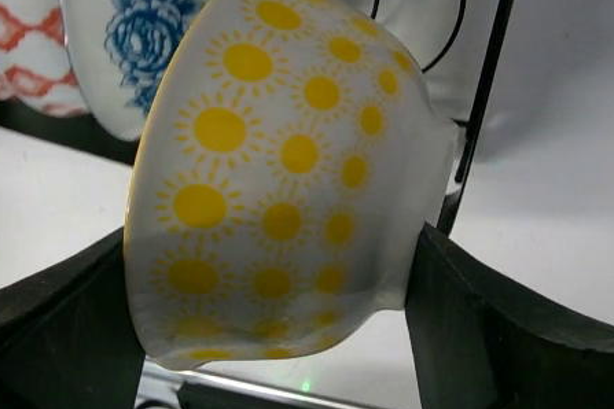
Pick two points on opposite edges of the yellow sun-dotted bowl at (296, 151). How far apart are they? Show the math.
Physical size ≈ 9.2 cm
Edges: (220, 359), (351, 9)
Size in the image = √((351 − 220)² + (359 − 9)²) = 374 px
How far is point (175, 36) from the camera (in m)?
0.162
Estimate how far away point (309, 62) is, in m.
0.119
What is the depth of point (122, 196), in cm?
37.2
